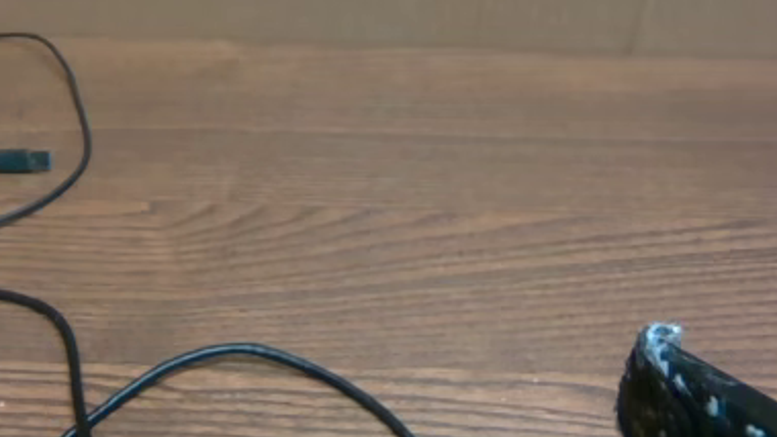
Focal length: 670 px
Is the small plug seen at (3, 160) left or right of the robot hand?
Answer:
Left!
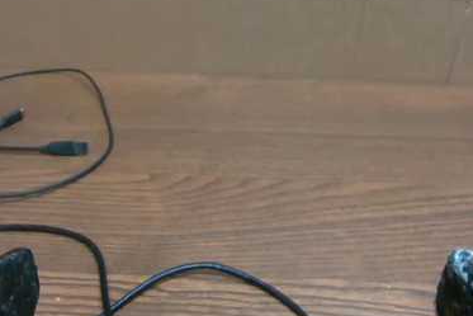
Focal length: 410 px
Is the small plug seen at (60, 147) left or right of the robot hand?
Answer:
Left!
